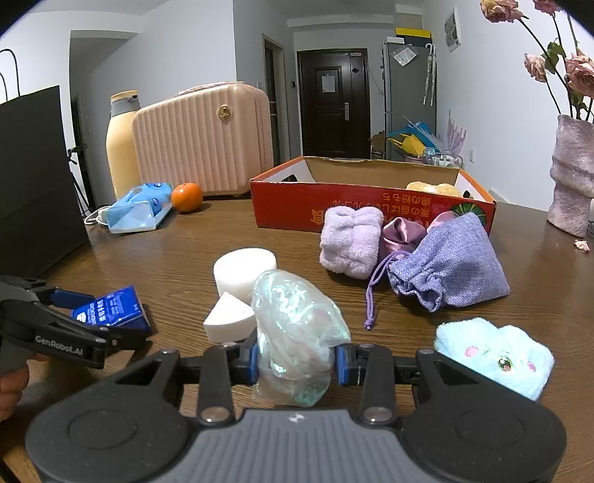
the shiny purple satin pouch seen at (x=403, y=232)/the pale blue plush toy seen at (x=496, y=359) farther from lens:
the shiny purple satin pouch
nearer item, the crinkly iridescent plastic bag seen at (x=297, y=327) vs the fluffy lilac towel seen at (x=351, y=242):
the crinkly iridescent plastic bag
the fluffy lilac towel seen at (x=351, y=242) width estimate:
5.1 cm
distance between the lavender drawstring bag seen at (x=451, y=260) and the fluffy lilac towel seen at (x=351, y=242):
9.0 cm
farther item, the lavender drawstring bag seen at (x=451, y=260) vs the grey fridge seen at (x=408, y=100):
the grey fridge
